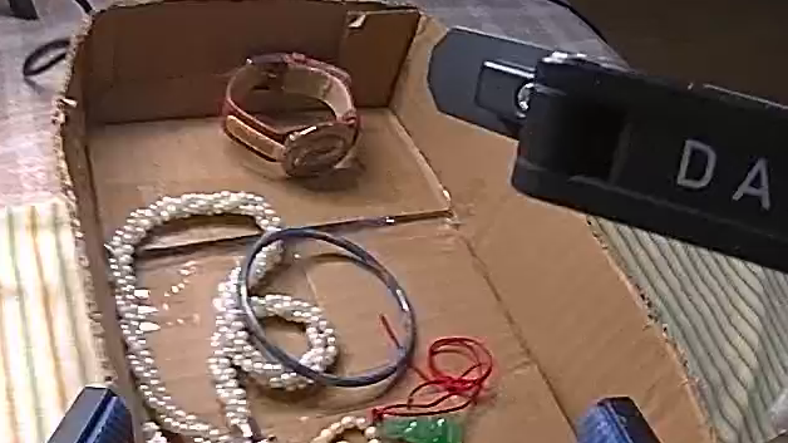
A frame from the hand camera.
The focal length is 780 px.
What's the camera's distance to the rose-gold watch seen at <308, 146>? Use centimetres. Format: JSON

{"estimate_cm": 32.8}

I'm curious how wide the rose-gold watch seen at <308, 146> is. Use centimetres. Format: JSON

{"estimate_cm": 6.6}

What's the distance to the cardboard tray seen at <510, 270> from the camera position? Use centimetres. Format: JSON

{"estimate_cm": 31.9}

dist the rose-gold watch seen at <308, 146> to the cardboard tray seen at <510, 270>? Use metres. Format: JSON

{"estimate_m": 0.100}

